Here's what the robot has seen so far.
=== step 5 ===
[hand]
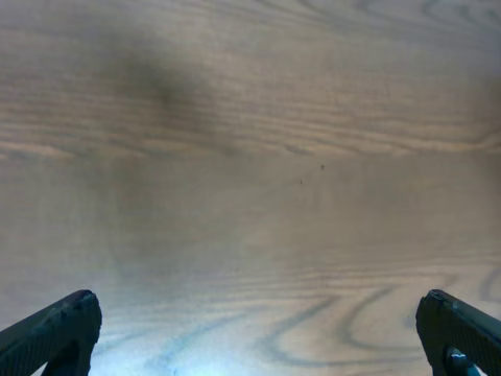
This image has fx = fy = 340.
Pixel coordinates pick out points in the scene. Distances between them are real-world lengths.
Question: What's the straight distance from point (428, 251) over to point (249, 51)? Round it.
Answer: 37 centimeters

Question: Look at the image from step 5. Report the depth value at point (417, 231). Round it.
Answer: 46 centimeters

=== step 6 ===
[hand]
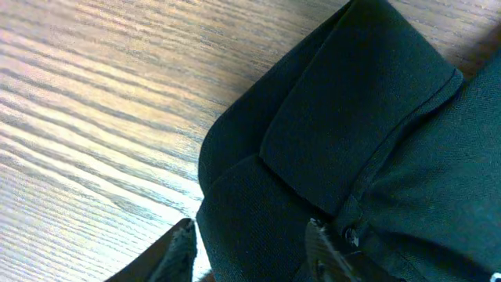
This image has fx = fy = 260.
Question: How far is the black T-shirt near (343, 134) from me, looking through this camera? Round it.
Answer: 12 centimeters

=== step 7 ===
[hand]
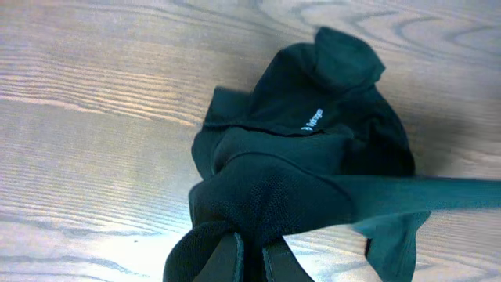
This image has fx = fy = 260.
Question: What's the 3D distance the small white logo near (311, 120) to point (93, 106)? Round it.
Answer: 38 centimeters

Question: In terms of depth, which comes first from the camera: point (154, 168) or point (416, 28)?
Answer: point (154, 168)

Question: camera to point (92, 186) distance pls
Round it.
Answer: 41 centimeters

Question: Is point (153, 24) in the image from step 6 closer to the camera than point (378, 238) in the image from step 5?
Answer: yes

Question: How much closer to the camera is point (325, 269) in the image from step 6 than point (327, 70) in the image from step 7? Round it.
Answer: 38 centimeters

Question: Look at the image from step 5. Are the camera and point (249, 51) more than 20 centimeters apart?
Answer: yes

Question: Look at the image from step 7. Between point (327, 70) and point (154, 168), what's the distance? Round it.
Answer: 34 centimeters

